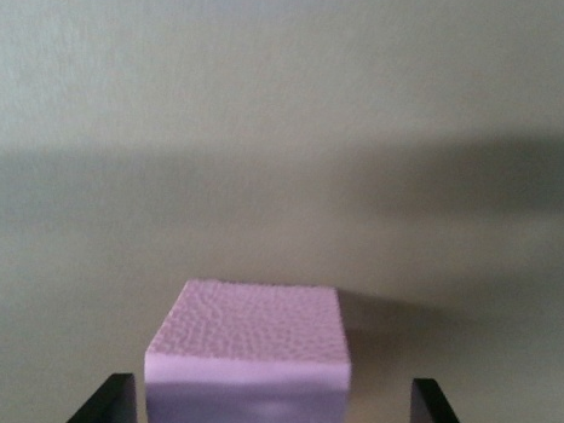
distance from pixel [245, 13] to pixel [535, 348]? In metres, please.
about 0.17 metres
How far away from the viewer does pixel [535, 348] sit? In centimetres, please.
about 19 centimetres
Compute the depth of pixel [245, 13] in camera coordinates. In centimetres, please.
about 17 centimetres
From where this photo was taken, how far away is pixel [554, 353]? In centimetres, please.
about 19 centimetres
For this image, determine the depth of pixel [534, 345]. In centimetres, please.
about 19 centimetres
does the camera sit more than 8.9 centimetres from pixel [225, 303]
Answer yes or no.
yes
